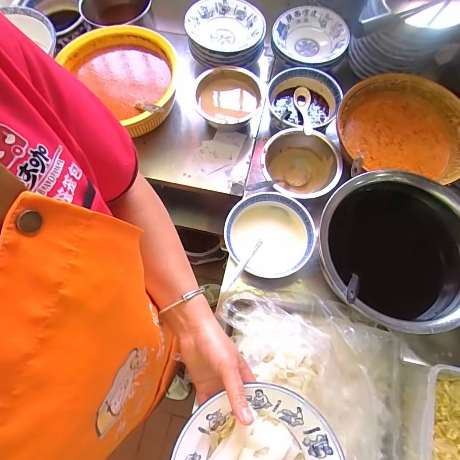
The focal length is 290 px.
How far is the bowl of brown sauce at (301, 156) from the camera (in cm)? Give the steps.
Opposite edges: (260, 163), (342, 163)
Physical size ≈ 19.2 cm
Size in pixels = 342 − 260 = 82 px
Depth = focal length × physical size / size in pixels = 290 × 19.2 / 82 = 67.9 cm
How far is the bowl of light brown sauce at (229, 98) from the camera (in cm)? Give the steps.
Opposite edges: (193, 98), (265, 98)
Physical size ≈ 18.7 cm
Size in pixels = 265 − 193 = 72 px
Depth = focal length × physical size / size in pixels = 290 × 18.7 / 72 = 75.3 cm
